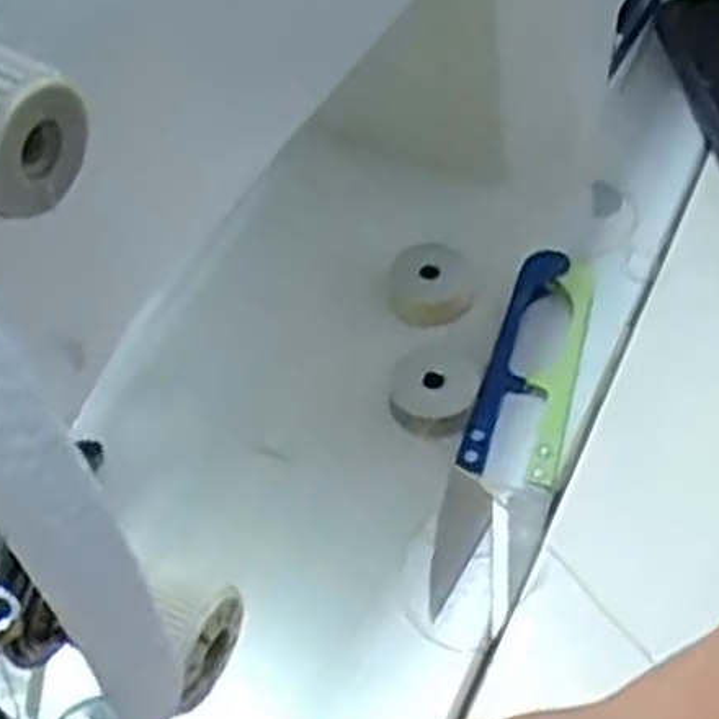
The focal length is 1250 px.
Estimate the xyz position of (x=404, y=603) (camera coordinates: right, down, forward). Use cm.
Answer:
(1.1, 6.1, 31.6)

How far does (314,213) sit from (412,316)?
1.87 inches

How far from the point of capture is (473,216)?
38.7 cm

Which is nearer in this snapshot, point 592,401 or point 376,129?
point 592,401

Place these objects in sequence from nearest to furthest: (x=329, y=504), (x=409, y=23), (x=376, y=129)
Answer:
(x=329, y=504) → (x=409, y=23) → (x=376, y=129)

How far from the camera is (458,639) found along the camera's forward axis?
12.08 inches

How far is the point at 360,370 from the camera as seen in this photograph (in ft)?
1.156

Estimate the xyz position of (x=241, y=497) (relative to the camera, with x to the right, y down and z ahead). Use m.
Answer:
(-0.031, 0.037, 0.338)

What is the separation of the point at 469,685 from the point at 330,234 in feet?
0.476

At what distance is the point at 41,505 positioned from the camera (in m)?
0.108

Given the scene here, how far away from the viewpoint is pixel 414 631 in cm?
30.8

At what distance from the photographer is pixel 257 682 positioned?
0.314 meters

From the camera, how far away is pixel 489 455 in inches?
13.28

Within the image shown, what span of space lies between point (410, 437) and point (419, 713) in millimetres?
75

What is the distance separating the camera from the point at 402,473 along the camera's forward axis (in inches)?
13.30

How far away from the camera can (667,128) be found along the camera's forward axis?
16.70 inches

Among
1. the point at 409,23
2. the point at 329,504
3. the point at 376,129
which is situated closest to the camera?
the point at 329,504

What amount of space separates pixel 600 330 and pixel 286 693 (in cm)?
13.9

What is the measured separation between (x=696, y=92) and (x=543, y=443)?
0.154 metres

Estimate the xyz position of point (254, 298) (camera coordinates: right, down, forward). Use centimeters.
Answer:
(-3.1, -1.8, 36.7)

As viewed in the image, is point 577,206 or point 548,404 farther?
point 577,206

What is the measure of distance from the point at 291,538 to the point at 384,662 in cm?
4.2
